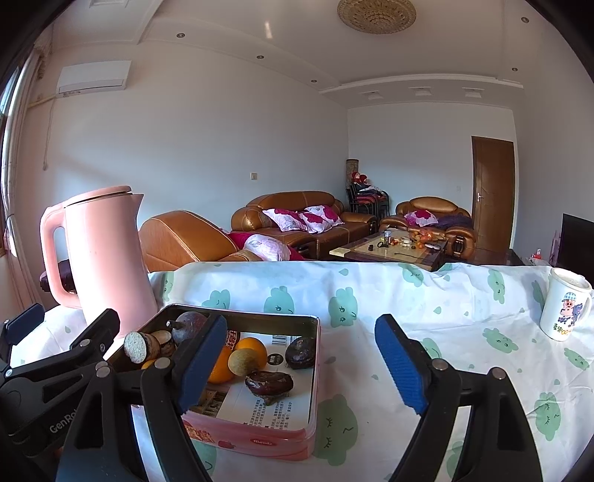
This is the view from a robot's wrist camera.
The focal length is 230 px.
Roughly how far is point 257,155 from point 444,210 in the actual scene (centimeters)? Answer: 307.1
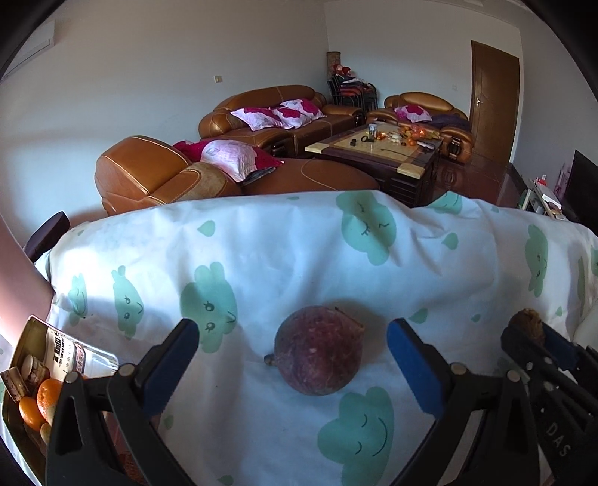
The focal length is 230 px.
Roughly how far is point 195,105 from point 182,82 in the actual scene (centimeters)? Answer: 32.8
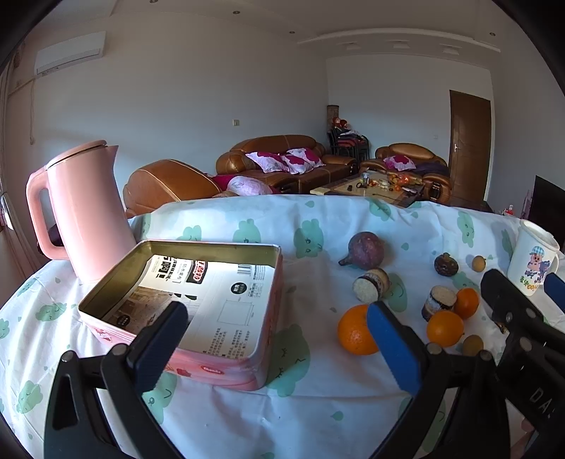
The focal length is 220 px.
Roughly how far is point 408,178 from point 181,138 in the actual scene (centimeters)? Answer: 245.5
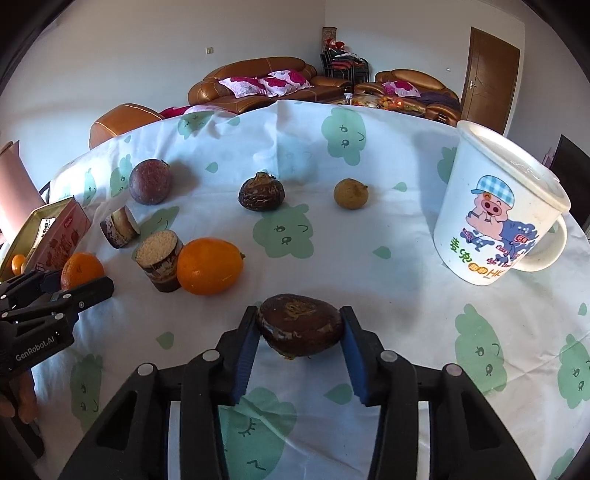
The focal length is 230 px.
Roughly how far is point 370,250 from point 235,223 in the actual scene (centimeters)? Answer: 10.8
